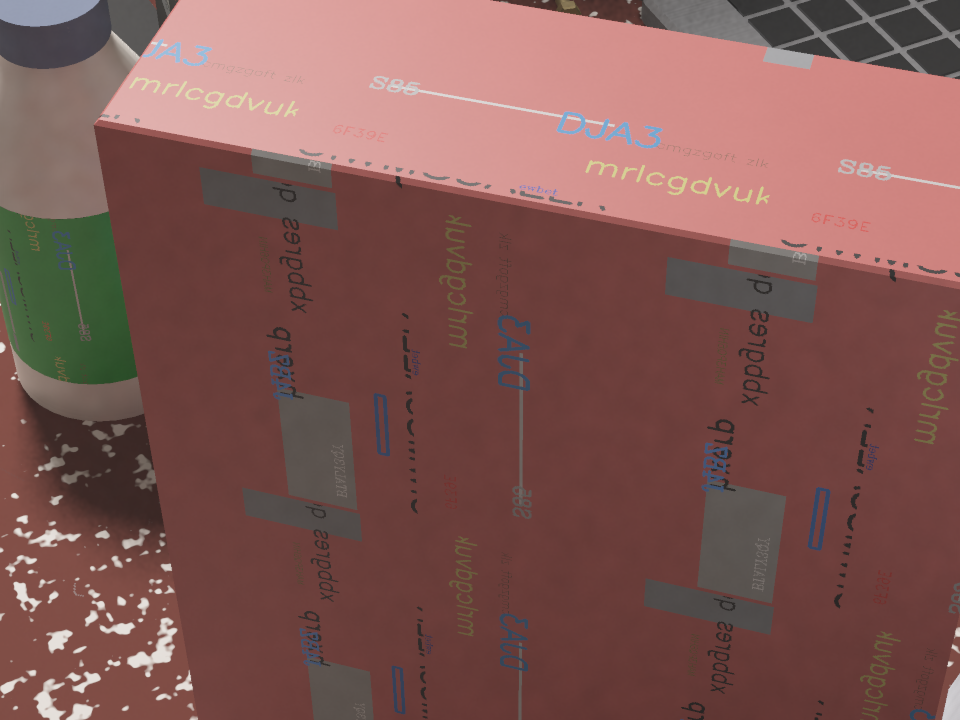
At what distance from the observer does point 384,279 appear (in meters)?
0.377

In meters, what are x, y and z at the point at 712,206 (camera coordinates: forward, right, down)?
(0.354, 0.038, -0.025)

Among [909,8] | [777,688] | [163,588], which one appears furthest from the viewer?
[909,8]

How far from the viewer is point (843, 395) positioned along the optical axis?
364 millimetres

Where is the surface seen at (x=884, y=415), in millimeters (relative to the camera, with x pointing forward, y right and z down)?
(364, 69, 9)

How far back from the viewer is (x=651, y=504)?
39.7cm

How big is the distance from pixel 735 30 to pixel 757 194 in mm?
372

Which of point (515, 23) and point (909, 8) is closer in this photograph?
point (515, 23)

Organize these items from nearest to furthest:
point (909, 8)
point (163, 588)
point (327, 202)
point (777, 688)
point (327, 202) < point (777, 688) < point (163, 588) < point (909, 8)

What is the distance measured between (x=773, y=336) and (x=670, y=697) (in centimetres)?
10.6

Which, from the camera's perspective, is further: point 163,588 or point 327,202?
point 163,588

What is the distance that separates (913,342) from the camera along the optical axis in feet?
1.151

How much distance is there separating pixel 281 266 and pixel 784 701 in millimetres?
135

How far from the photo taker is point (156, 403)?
420mm

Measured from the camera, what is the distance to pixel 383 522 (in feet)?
1.393

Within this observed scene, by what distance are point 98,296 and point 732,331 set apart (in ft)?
0.848

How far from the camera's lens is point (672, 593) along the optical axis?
41.3 centimetres

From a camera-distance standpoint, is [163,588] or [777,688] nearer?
[777,688]

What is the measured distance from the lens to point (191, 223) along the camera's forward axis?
0.382 metres

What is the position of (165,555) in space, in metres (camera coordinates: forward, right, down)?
(0.573, -0.084, 0.052)

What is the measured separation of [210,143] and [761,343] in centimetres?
10.0

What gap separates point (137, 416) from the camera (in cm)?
60.9

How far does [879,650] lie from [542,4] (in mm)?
390
